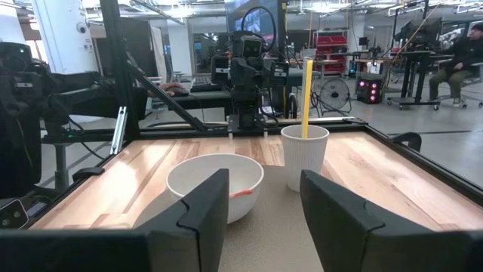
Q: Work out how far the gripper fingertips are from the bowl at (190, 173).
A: Measured from the fingertips, the bowl at (190, 173) is 328 millimeters away.
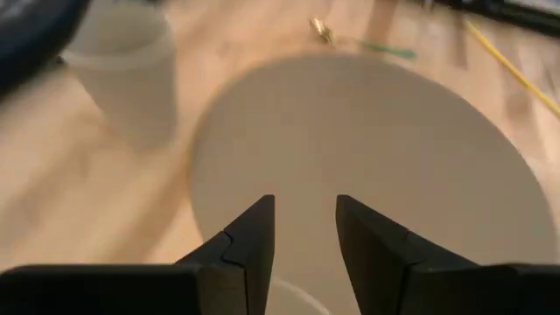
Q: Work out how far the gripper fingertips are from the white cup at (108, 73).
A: Measured from the fingertips, the white cup at (108, 73) is 176 millimeters away.
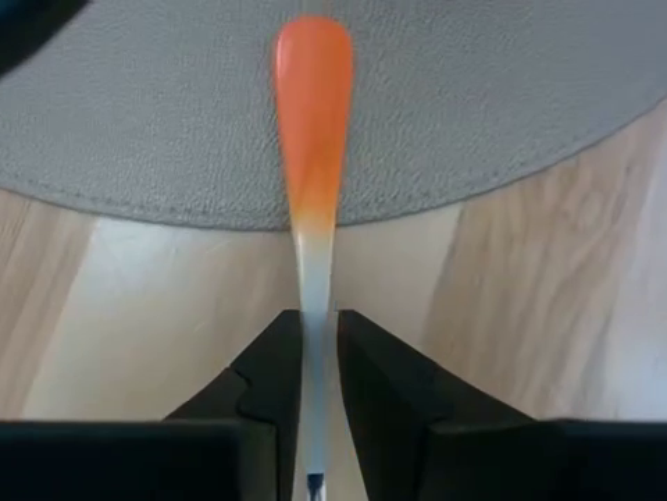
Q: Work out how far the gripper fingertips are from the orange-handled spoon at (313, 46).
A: Measured from the fingertips, the orange-handled spoon at (313, 46) is 75 millimeters away.
